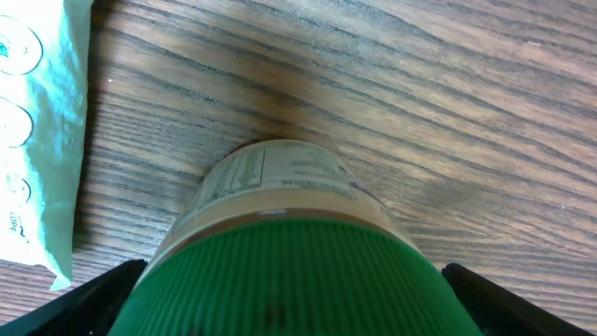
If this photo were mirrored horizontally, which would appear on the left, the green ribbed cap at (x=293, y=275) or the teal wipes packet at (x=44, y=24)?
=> The green ribbed cap.
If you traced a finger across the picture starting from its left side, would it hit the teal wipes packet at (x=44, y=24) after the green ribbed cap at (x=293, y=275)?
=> No.
